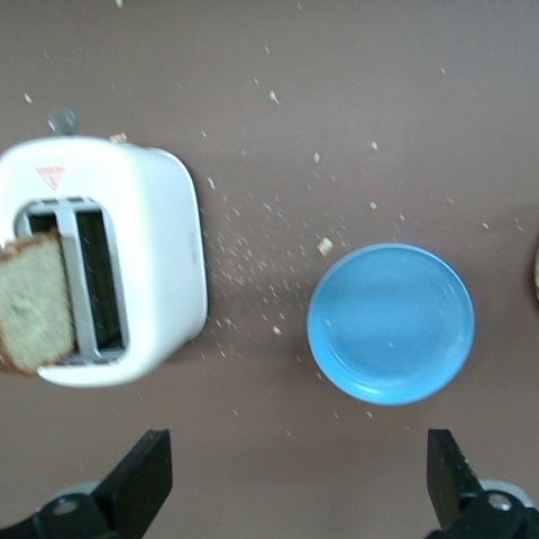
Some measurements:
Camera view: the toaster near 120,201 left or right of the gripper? left
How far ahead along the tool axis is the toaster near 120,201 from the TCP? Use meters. 0.210 m
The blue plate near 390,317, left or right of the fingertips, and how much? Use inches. right: 3.4 in
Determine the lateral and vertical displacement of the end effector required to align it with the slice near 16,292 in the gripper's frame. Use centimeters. left: 23.0 cm, then up: 3.4 cm
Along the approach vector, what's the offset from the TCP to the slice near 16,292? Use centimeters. 17.0 cm
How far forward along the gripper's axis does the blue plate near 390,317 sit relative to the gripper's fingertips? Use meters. 0.372 m
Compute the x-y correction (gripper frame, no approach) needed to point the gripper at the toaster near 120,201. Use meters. left: 0.165 m, then up: 0.106 m
